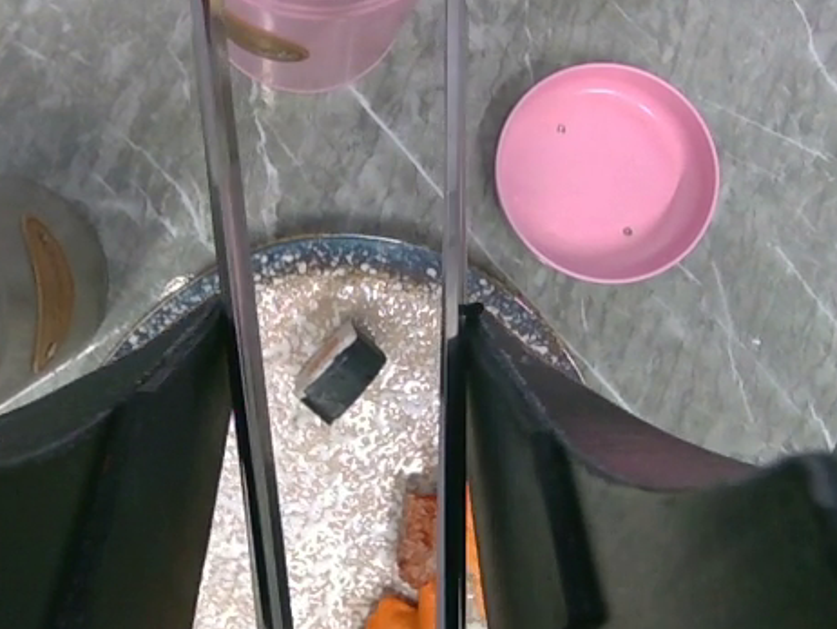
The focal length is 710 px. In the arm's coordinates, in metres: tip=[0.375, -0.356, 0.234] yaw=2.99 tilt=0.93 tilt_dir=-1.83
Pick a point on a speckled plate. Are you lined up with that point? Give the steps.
Speckled plate: pixel (299, 256)
Going straight down, the gripper lands at: (310, 282)
Gap right in the image ≈ -0.005 m
Gap up in the image ≈ 0.012 m
Image right, in the arm's axes = (cos(yaw), sin(yaw)) = (cos(2.99), sin(2.99)) = (-0.989, 0.151)
Image up, in the arm's axes = (-sin(yaw), cos(yaw)) = (-0.151, -0.989)
Move = gap right * image right + gap up * image up = -0.005 * (-0.989, 0.151) + 0.012 * (-0.151, -0.989) = (0.003, -0.013) m
Target = tip + move = (0.375, -0.356) + (0.003, -0.013) = (0.378, -0.369) m
Length of the move = sqrt(0.003^2 + (-0.013)^2) = 0.013 m
Lined up (within 0.02 m)? 0.013 < 0.02, so yes
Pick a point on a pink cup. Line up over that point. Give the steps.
Pink cup: pixel (299, 38)
Going straight down, the gripper lands at: (310, 282)
Gap right in the image ≈ -0.009 m
Gap up in the image ≈ 0.091 m
Image right, in the arm's axes = (cos(yaw), sin(yaw)) = (cos(2.99), sin(2.99)) = (-0.989, 0.151)
Image up, in the arm's axes = (-sin(yaw), cos(yaw)) = (-0.151, -0.989)
Move = gap right * image right + gap up * image up = -0.009 * (-0.989, 0.151) + 0.091 * (-0.151, -0.989) = (-0.005, -0.091) m
Target = tip + move = (0.375, -0.356) + (-0.005, -0.091) = (0.370, -0.447) m
Length of the move = sqrt((-0.005)^2 + (-0.091)^2) = 0.091 m
Lined up before moving (within 0.02 m)? 0.091 >= 0.02, so no
